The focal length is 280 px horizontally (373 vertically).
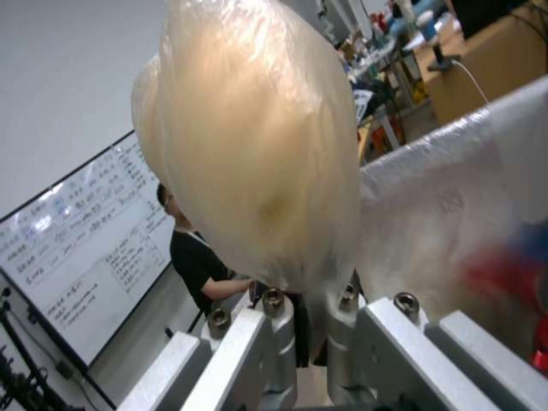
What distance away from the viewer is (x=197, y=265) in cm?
164.5

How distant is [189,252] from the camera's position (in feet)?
5.360
